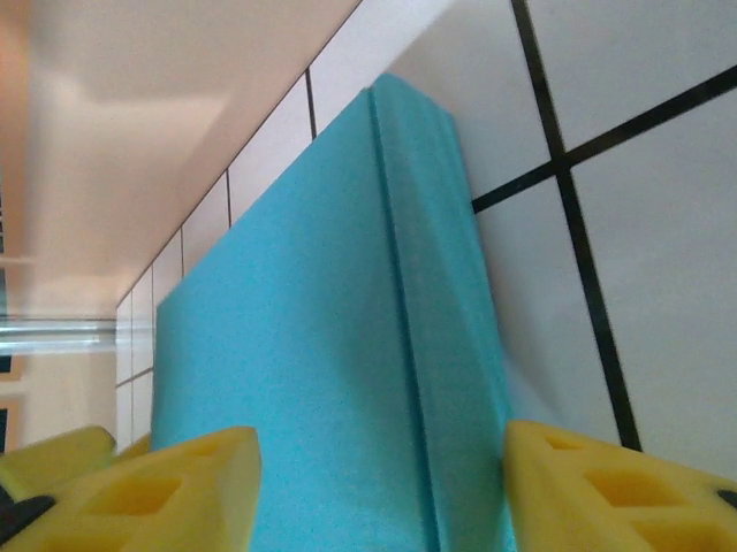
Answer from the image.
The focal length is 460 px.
Query: What's the z-distance of the box seen at (x=311, y=345) from the camera? (Unit: cm) Round it.
Result: ~13 cm
Query: Does the gap between the lens and point (x=458, y=40) exceed 8 cm? True or false?
Result: true
Query: Determine whether point (x=19, y=44) is located at a distance greater than 40 cm from the camera. True or false?
Result: false
Query: Checking: how far is point (x=223, y=150) from my camera right now? (Unit: cm) Round it.
Result: ~26 cm
Query: If I'm looking through this camera, how far away is point (x=288, y=361)? (Unit: cm) Round it.
Result: ~14 cm
